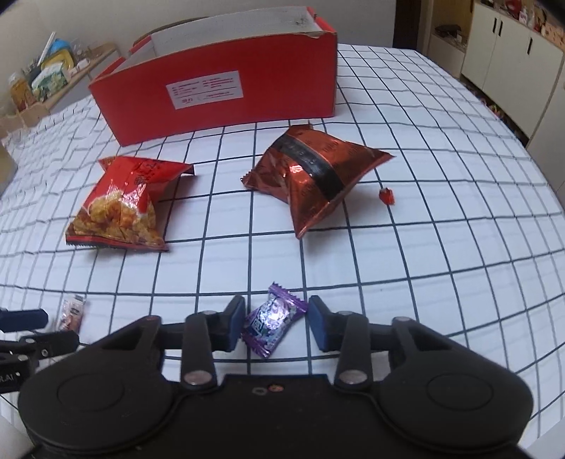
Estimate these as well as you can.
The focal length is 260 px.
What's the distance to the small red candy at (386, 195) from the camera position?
about 8.1 inches
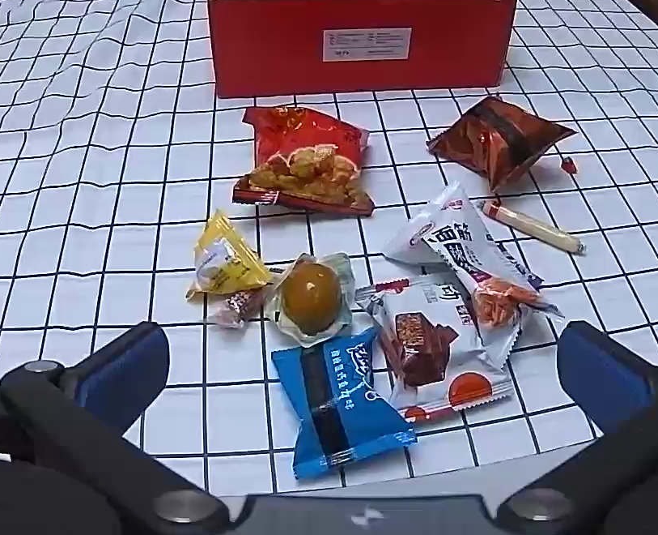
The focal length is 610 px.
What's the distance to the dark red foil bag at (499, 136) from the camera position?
about 17.5 inches
